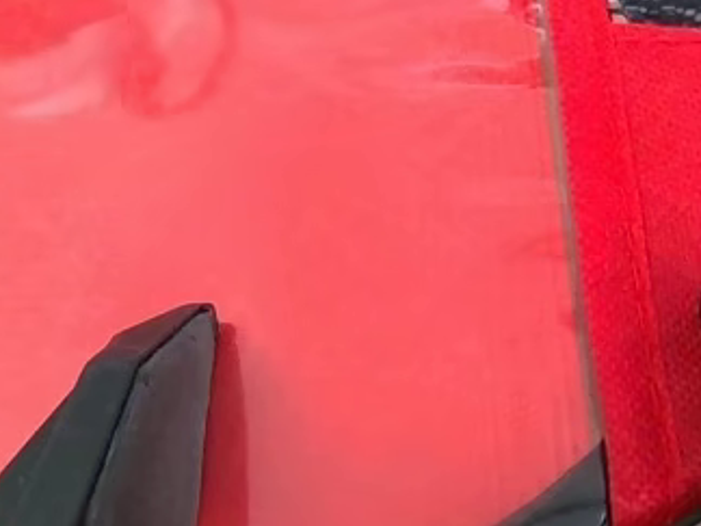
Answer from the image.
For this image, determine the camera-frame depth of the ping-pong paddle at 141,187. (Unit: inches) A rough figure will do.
It's roughly 6 inches from the lens.
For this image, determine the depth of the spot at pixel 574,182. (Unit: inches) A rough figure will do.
It's roughly 5 inches from the lens.
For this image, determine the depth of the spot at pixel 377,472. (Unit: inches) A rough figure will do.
It's roughly 5 inches from the lens.
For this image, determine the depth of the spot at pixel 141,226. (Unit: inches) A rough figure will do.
It's roughly 6 inches from the lens.
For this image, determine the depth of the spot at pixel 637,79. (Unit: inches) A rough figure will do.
It's roughly 6 inches from the lens.
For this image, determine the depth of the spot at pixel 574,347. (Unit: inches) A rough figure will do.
It's roughly 5 inches from the lens.
